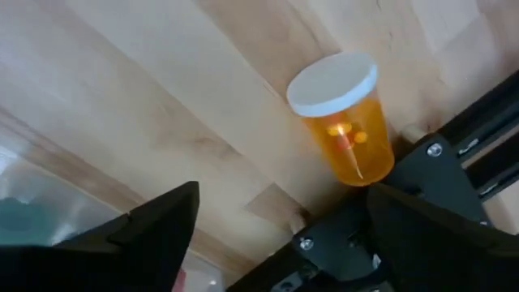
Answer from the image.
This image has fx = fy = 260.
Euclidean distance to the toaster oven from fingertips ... Not in the image.
